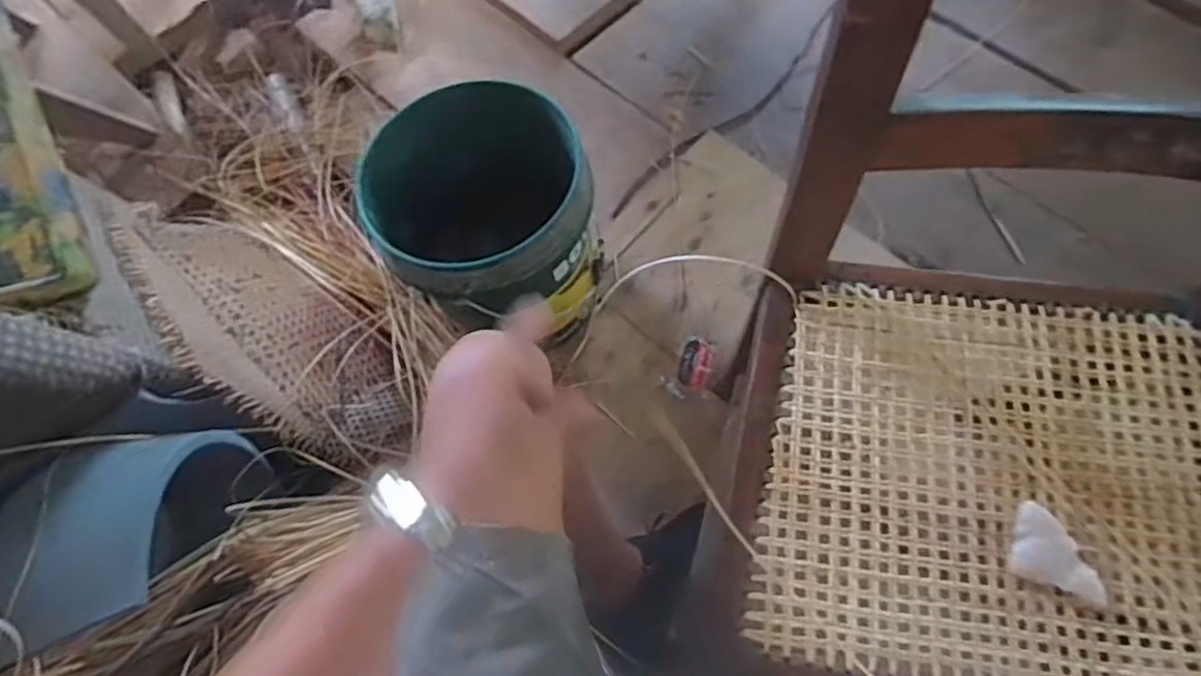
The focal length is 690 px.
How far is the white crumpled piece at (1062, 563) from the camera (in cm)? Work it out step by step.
Edge pixels: (1007, 558), (1108, 600)
True size: about 8.7 cm
Size in pixels = sqrt((1108 - 1007)^2 + (600 - 558)^2) = 109 px
Depth = focal length * true size / size in pixels = 690 * 8.7 / 109 = 55.1 cm
